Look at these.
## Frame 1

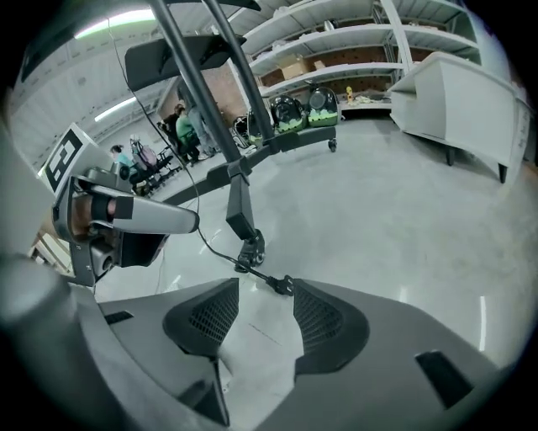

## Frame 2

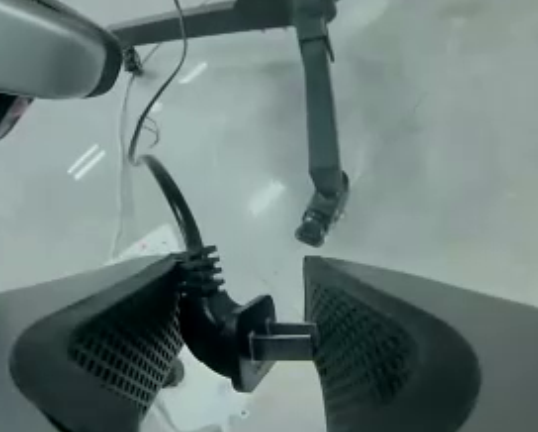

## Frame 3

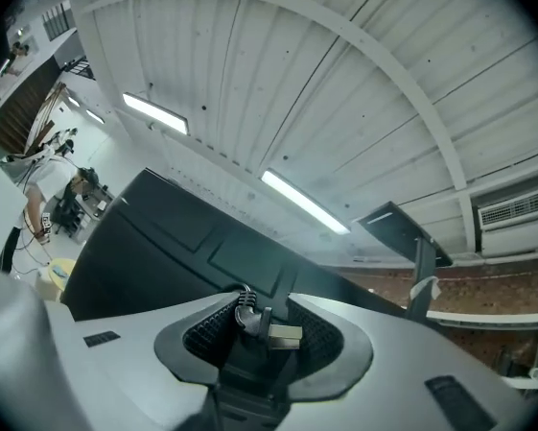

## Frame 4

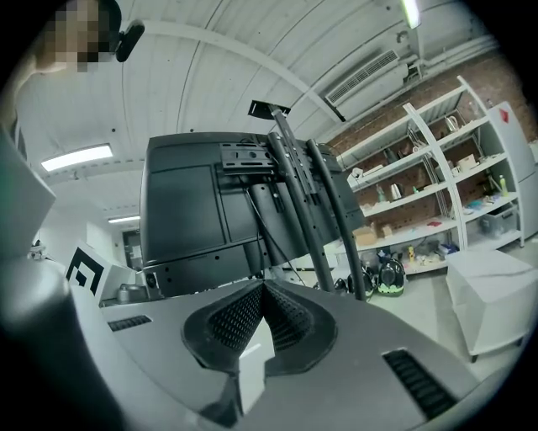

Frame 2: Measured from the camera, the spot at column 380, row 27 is 17.0 inches away.
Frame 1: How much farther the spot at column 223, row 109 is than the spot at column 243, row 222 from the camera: 83.6 inches.
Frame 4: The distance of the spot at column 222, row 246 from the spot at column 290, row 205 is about 11.1 inches.
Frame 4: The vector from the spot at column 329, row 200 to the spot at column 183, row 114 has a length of 80.8 inches.
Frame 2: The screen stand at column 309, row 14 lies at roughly 11.9 inches from the camera.
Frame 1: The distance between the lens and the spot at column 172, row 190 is 52.0 inches.
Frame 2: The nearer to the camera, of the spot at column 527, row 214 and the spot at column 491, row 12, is the spot at column 527, row 214.
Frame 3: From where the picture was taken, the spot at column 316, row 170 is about 65.3 inches away.
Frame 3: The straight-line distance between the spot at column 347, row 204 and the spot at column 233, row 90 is 75.0 inches.
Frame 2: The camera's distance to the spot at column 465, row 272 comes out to 11.7 inches.
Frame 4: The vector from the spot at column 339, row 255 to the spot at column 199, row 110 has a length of 130.8 inches.
